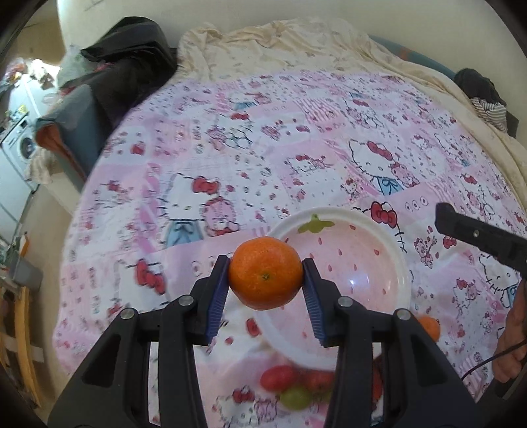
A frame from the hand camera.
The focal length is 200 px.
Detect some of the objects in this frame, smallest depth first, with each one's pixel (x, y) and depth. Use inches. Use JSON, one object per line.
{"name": "red tomato", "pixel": [279, 378], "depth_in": 5.6}
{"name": "pink strawberry plate", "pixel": [348, 249], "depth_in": 9.8}

